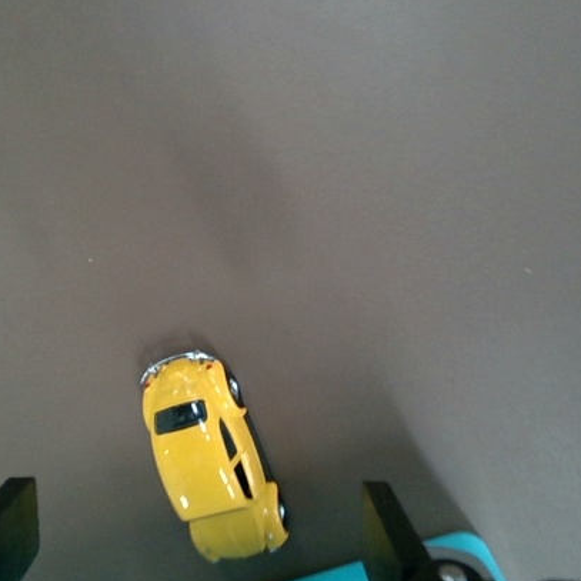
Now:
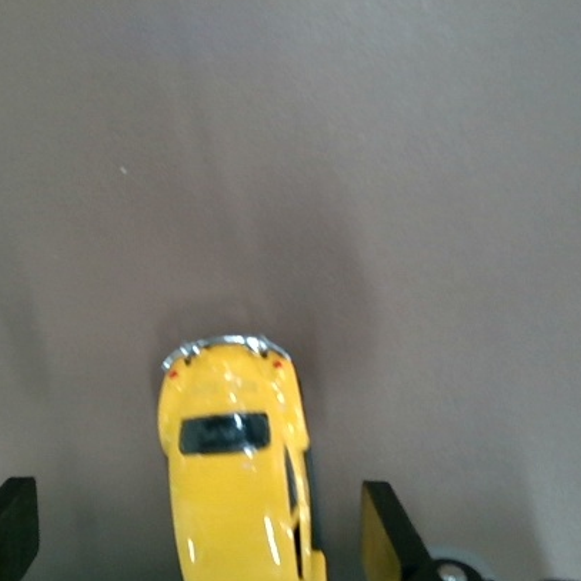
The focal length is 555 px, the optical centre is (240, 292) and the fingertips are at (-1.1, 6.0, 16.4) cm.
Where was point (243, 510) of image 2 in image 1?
[203, 462]
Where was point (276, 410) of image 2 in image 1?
[212, 396]
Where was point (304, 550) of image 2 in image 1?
[251, 480]
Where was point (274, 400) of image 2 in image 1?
[211, 390]
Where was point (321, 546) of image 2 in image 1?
[274, 479]
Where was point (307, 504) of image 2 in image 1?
[251, 451]
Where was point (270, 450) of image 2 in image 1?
[209, 422]
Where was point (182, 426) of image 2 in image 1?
[155, 416]
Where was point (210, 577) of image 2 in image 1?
[190, 507]
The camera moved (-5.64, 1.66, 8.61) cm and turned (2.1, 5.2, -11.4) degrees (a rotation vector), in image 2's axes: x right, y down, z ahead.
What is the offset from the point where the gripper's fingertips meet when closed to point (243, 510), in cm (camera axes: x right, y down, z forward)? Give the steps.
Same point in image 1: (203, 462)
Lens distortion: small
Corrected for the turn = (203, 462) rotated by (-2.1, -5.2, 11.4) degrees = (116, 471)
Shift in x = 116 - 243 = -127 px
Pixels from centre = 116 - 240 = -124 px
Depth = (focal length * move right - pixels from centre * move ahead) / shift = (555 * (-5.64) - (-124) * 8.61) / (-127) = (-3130.2 - (-1067.64)) / (-127) = -2062.56 / (-127) = 16.2 cm
Right of the camera = (x - centre x) * depth / focal length = (243 - 240) * 16.2 / 555 = 0.1 cm
Down from the camera = (y - centre y) * depth / focal length = (510 - 292) * 16.2 / 555 = 6.4 cm
Offset = (right, down, depth) - fingertips = (0.1, 6.4, 16.2) - (-1.1, 6.0, 16.4) = (1.2, 0.4, -0.2) cm
Is that point where the fingertips would close? yes
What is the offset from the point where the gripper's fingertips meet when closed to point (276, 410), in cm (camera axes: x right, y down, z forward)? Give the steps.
Same point in image 1: (212, 396)
Lens distortion: small
Corrected for the turn = (212, 396) rotated by (-2.1, -5.2, 11.4) degrees = (139, 405)
Shift in x = 139 - 276 = -137 px
Pixels from centre = 139 - 240 = -101 px
Depth = (focal length * move right - pixels from centre * move ahead) / shift = (555 * (-5.64) - (-101) * 8.61) / (-137) = (-3130.2 - (-869.61)) / (-137) = -2260.59 / (-137) = 16.5 cm
Right of the camera = (x - centre x) * depth / focal length = (276 - 240) * 16.5 / 555 = 1.1 cm
Down from the camera = (y - centre y) * depth / focal length = (410 - 292) * 16.5 / 555 = 3.5 cm
Offset = (right, down, depth) - fingertips = (1.1, 3.5, 16.5) - (-1.1, 6.0, 16.4) = (2.2, -2.5, 0.1) cm
Is that point where the fingertips would close? no
